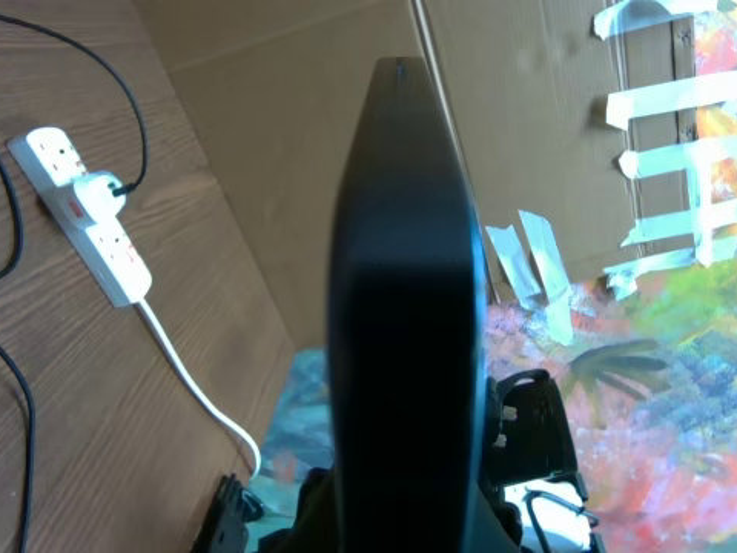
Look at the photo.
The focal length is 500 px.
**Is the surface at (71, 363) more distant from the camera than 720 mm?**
No.

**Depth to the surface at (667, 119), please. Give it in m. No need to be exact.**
0.84

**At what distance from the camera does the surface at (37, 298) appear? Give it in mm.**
513

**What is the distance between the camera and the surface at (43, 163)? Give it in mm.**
533

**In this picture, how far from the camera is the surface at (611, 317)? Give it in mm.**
1025

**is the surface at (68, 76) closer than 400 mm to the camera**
No.

